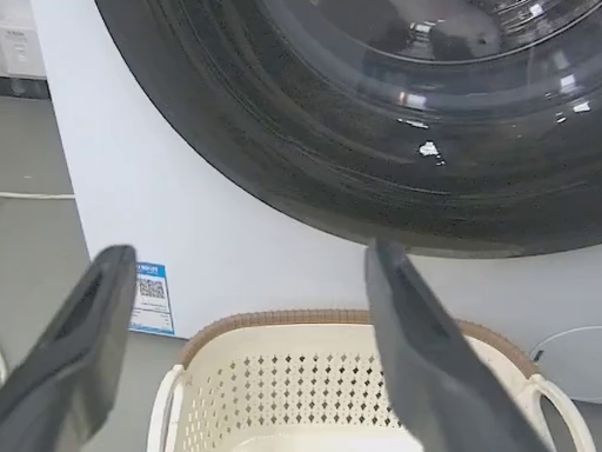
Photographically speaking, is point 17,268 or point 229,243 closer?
point 229,243

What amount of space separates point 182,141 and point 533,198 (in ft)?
0.891

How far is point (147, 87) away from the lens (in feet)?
1.337

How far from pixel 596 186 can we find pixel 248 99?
0.245 m

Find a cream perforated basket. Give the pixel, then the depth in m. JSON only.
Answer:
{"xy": [215, 334], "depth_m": 0.493}

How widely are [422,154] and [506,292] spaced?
0.180 m

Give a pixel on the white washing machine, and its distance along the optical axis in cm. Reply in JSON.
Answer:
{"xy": [121, 170], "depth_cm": 49.8}

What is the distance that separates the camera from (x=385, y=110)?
17.26 inches

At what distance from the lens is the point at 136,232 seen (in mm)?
542

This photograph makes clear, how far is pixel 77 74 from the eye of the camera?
1.445 feet

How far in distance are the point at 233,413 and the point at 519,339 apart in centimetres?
28.4

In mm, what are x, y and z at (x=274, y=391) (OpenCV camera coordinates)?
(-27, 163, 559)

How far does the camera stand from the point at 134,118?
1.514 ft

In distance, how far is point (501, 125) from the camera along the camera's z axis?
417 mm

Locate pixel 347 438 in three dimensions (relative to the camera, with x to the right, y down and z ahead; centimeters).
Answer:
(4.6, 21.6, 58.4)

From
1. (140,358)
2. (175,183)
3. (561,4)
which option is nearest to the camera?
(561,4)

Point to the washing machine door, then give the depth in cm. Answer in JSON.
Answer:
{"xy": [215, 111], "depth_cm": 41.0}

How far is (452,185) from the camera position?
0.419 meters

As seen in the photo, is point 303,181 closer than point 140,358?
Yes

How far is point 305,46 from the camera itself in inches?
16.73
